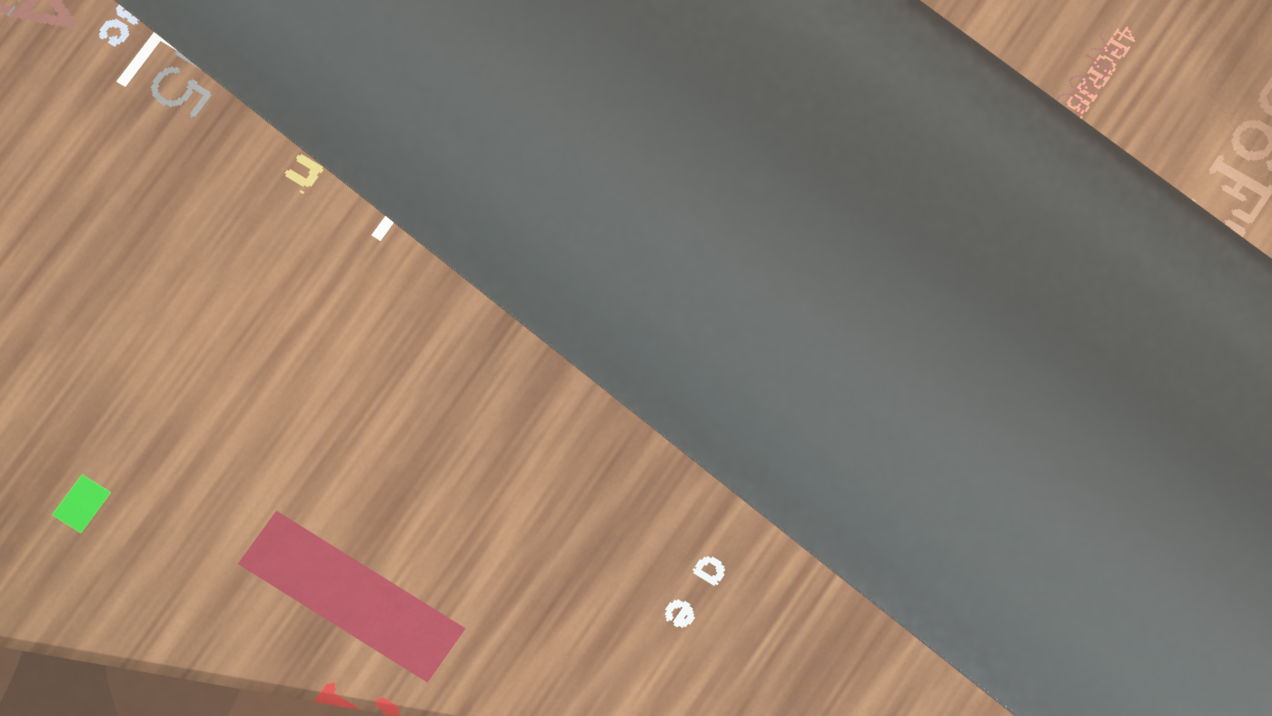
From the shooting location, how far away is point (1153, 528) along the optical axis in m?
0.650

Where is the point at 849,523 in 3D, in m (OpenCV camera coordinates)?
(0.029, 0.023, 0.677)

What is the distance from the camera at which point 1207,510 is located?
64.7cm

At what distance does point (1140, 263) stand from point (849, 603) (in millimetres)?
337

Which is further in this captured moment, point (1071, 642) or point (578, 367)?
point (578, 367)

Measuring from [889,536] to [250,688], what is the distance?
344mm

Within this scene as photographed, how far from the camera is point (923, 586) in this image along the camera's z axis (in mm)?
673

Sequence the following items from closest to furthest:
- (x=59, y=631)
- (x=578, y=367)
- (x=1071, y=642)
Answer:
(x=1071, y=642)
(x=578, y=367)
(x=59, y=631)

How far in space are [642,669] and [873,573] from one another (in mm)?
316

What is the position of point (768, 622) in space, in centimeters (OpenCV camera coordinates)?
(2.7, 5.3, 99.6)

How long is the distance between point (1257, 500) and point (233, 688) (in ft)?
1.260

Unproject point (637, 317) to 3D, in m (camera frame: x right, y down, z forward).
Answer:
(0.000, -0.006, 0.686)

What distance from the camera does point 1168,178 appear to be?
1030 mm

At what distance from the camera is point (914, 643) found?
99.3 centimetres

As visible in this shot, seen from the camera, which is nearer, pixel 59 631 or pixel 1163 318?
pixel 1163 318

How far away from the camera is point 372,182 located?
715 millimetres

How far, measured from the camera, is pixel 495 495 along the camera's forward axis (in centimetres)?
100.8

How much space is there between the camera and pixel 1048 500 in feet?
2.152

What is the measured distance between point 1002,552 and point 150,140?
414 mm

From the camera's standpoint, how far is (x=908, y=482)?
667mm

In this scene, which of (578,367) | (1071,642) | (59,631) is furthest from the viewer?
(59,631)

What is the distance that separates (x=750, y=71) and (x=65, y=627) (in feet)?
1.171
